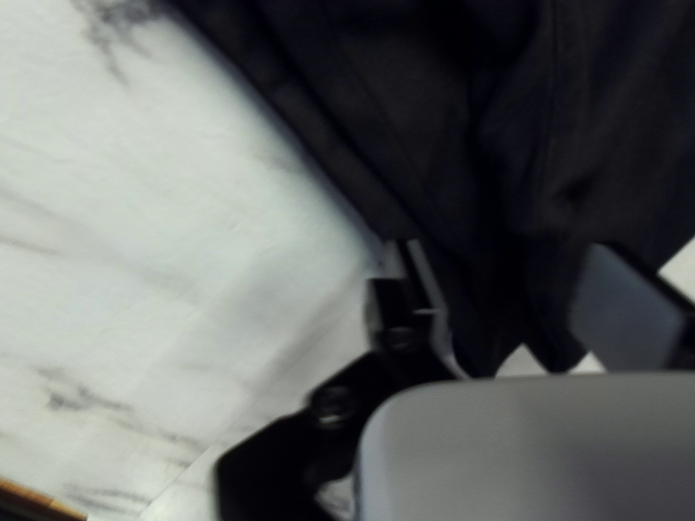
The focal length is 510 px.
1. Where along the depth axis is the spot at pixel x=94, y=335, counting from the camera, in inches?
The camera is 8.8 in from the spot at pixel x=94, y=335.
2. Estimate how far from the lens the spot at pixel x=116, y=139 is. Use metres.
About 0.185 m.
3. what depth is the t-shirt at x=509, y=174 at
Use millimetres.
Its depth is about 194 mm.
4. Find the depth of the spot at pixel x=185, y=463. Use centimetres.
Roughly 27.2 cm.
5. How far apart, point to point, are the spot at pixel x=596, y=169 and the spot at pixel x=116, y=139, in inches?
I get 7.1 in.
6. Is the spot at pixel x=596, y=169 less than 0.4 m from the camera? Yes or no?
yes
